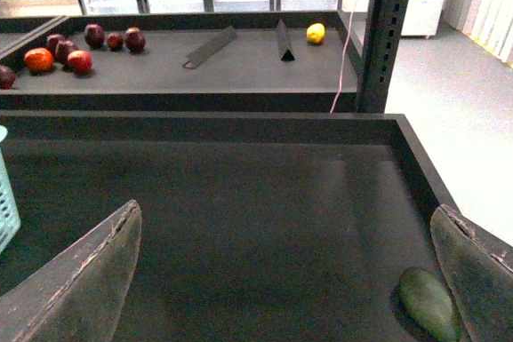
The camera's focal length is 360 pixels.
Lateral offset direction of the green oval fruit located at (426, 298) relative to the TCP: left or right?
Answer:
My answer: right.
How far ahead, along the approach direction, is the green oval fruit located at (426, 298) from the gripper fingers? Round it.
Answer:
About 21 cm along the axis.
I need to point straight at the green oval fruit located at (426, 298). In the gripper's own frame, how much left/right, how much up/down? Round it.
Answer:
The gripper should go 21 cm right and 34 cm down.
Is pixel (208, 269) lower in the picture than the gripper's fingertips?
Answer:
Yes.
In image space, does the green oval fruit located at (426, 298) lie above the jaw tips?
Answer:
No.
